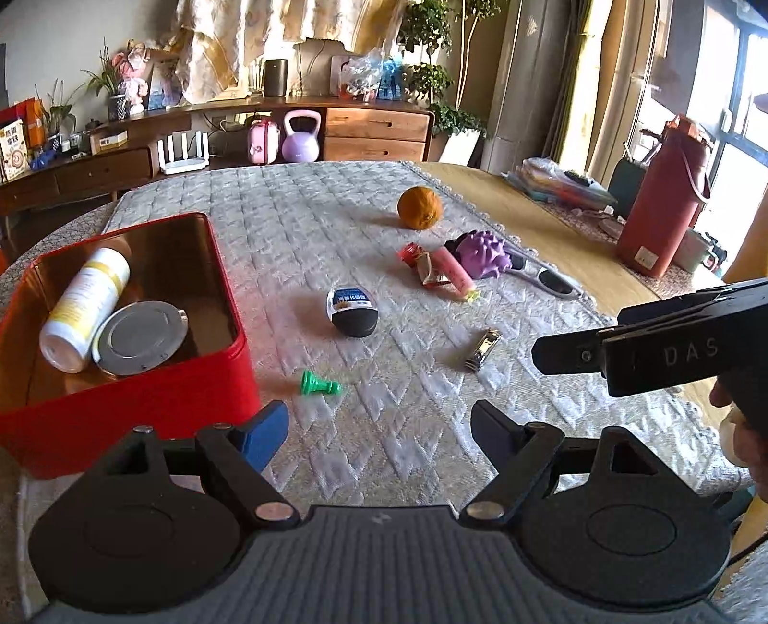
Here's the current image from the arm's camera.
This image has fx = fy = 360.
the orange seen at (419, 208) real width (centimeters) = 5.4
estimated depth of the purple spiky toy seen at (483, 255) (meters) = 0.330
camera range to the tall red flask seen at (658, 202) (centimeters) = 40.1
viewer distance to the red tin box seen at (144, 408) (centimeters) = 15.1
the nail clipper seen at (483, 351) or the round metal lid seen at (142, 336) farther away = nail clipper
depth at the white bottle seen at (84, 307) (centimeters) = 19.1
